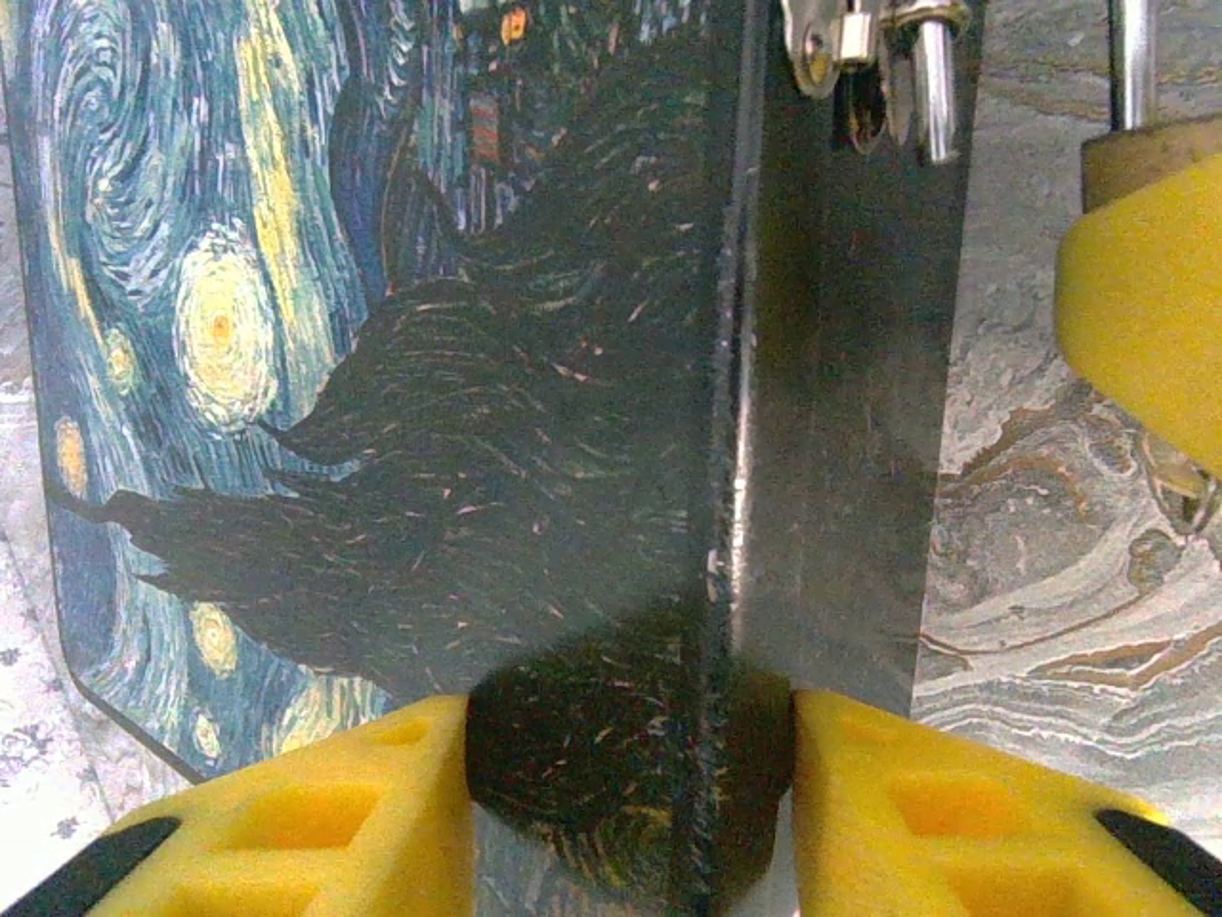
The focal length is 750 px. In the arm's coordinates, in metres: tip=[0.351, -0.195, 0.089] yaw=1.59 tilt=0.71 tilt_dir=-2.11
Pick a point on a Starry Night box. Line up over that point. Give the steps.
Starry Night box: pixel (384, 383)
Where the gripper would land: (631, 741)
Gap right in the image ≈ -0.026 m
Gap up in the image ≈ 0.045 m
Image right, in the arm's axes = (cos(yaw), sin(yaw)) = (cos(1.59), sin(1.59)) = (-0.019, 1.000)
Image up, in the arm's axes = (-sin(yaw), cos(yaw)) = (-1.000, -0.019)
Move = gap right · image right + gap up · image up = -0.026 · (-0.019, 1.000) + 0.045 · (-1.000, -0.019) = (-0.045, -0.027) m
New position = tip + move = (0.351, -0.195) + (-0.045, -0.027) = (0.306, -0.222) m
Distance to move = √((-0.045)² + (-0.027)²) = 0.052 m
Lined up to begin with (within 0.02 m)? 0.052 ≥ 0.02, so no
